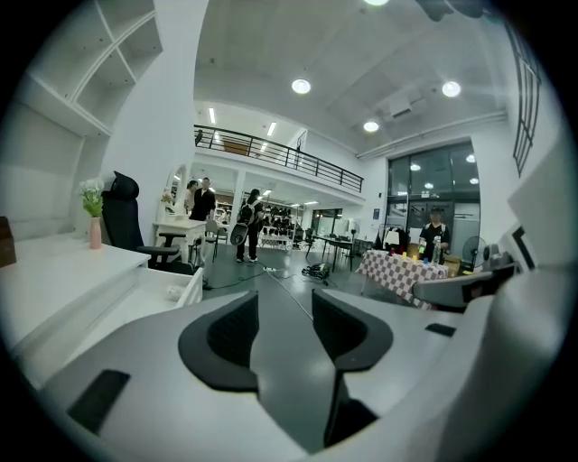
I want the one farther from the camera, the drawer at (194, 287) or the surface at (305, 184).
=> the surface at (305, 184)
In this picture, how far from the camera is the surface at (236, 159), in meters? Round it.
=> 3.47 meters
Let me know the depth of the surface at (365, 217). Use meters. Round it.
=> 5.16 meters
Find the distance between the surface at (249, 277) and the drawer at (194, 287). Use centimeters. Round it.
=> 178 centimeters
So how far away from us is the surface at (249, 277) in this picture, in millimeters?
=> 2044 millimeters
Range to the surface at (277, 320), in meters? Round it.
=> 1.18 meters
